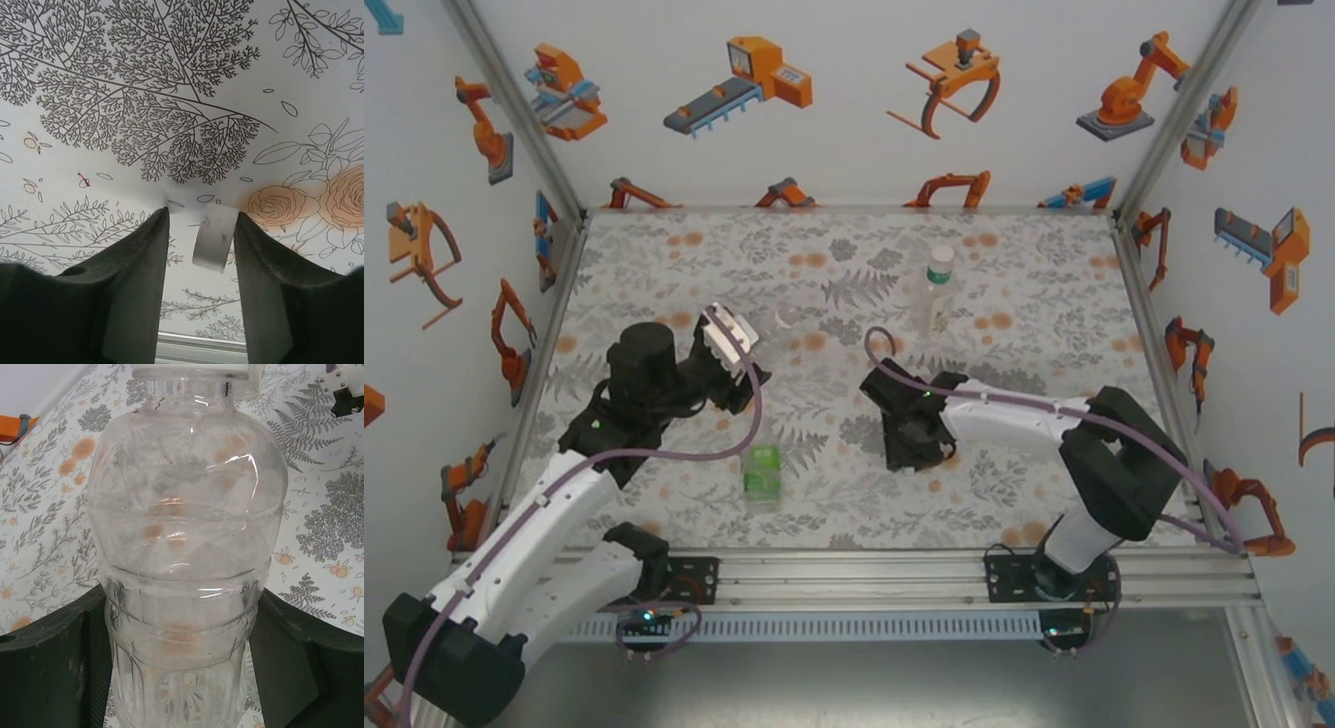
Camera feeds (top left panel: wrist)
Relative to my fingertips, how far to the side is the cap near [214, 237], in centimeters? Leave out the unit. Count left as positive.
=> -0.6
